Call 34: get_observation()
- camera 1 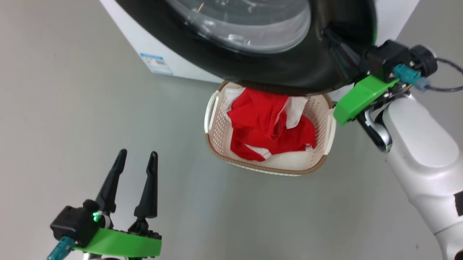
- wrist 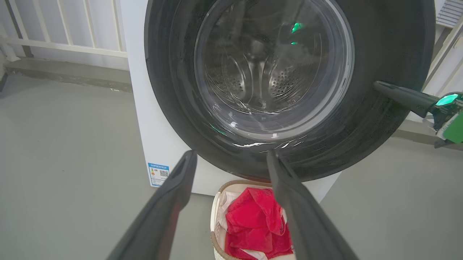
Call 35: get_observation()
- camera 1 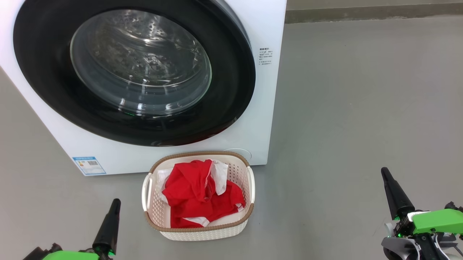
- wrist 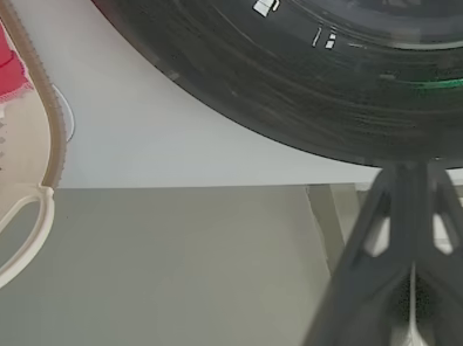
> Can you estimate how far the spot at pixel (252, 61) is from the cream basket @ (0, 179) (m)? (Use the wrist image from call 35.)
0.230
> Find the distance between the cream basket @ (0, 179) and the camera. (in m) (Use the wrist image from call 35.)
0.529
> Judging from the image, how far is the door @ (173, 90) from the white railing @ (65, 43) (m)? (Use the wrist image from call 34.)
1.318
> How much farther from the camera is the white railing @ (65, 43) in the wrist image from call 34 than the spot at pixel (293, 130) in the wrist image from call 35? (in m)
0.676
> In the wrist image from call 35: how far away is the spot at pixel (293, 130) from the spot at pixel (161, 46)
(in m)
0.112
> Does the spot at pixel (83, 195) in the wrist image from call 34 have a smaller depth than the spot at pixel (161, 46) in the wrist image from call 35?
no
